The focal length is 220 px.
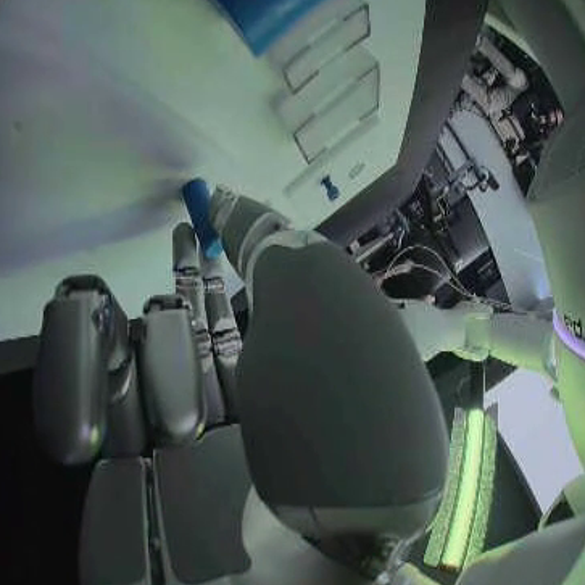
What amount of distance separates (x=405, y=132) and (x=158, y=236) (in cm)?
30.1

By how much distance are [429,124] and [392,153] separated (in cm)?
8.0

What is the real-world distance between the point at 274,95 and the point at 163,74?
0.066 meters

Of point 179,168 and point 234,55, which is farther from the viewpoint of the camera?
point 179,168

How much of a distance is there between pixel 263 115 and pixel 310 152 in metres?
0.042

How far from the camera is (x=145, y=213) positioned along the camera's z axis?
0.396 feet

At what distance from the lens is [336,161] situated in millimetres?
200

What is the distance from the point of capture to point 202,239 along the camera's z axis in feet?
0.376

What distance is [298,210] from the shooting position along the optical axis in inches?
9.90

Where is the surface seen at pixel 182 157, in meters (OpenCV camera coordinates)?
(-0.062, -0.064, 0.106)

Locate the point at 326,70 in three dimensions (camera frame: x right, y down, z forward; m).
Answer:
(0.022, -0.098, 0.097)

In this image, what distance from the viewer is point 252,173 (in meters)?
0.157

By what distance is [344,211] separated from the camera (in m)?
0.366

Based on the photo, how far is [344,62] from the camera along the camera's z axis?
0.095 m

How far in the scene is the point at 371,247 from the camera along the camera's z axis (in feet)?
5.368

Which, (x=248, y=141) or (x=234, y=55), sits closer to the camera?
(x=234, y=55)

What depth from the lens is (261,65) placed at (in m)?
0.088

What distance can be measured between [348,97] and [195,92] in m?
0.095

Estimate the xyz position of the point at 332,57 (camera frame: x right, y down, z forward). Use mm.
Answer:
(25, -101, 91)

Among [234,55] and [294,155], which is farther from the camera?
[294,155]

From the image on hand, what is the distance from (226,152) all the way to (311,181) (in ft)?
0.345

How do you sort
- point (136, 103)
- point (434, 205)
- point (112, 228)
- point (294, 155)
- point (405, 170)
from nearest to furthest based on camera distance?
1. point (136, 103)
2. point (112, 228)
3. point (294, 155)
4. point (405, 170)
5. point (434, 205)

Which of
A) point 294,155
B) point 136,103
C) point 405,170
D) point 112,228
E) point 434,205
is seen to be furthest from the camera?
point 434,205
